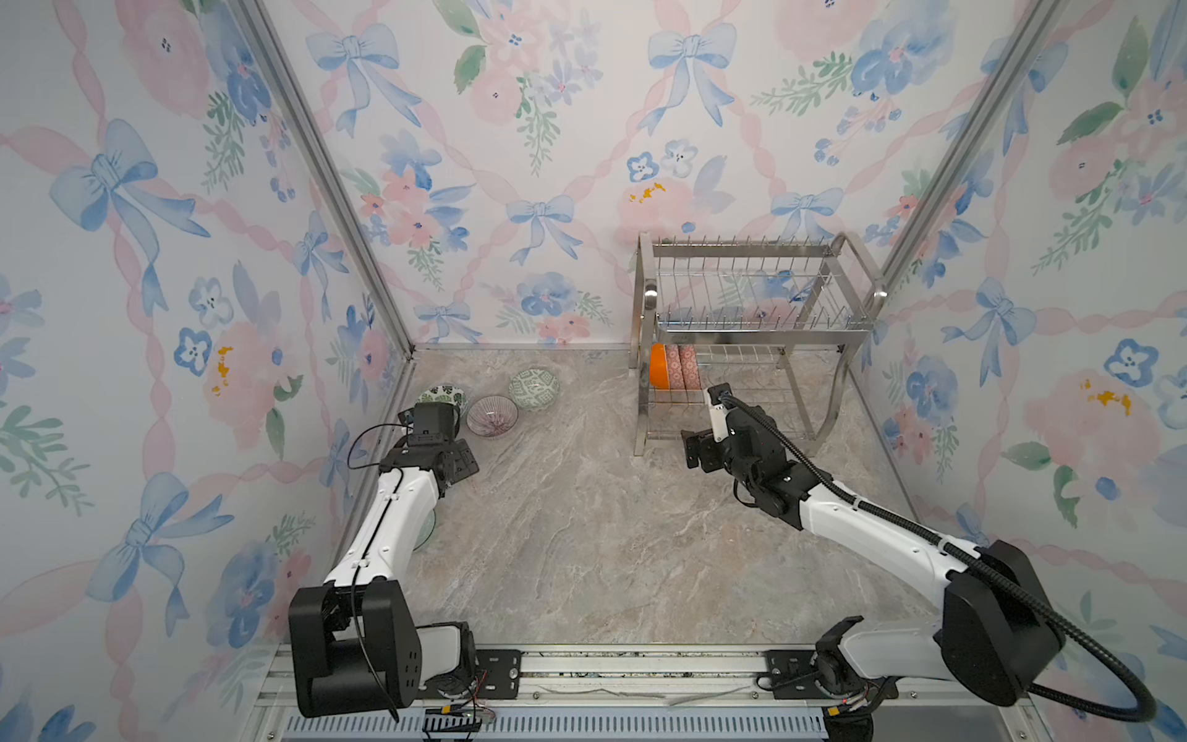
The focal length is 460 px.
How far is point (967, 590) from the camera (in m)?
0.424
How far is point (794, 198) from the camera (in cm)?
96.3
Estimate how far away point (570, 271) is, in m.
1.093
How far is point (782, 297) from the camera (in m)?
1.135
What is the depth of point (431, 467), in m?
0.589
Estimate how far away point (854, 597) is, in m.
0.839
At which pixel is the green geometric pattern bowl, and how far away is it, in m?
(530, 389), 1.117 m
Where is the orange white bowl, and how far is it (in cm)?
(658, 377), 103.9 cm
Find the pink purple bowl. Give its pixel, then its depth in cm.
(676, 381), 104.4 cm
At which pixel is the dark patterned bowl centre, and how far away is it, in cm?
(692, 375), 102.9 cm
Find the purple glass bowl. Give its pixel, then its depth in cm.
(491, 415), 106.2 cm
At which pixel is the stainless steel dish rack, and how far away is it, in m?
(714, 314), 1.202 m
